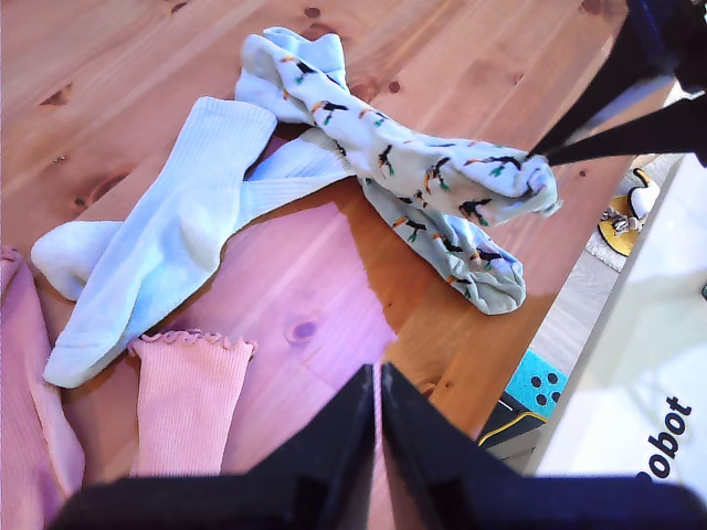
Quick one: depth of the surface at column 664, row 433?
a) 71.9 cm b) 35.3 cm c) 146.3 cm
b) 35.3 cm
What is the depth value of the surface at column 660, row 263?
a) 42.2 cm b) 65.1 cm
a) 42.2 cm
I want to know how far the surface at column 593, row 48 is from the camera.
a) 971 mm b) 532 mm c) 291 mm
b) 532 mm
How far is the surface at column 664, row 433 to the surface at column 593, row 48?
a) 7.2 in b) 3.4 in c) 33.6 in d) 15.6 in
d) 15.6 in
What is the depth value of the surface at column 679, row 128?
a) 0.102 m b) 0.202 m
b) 0.202 m
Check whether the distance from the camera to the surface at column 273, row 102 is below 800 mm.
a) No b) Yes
b) Yes
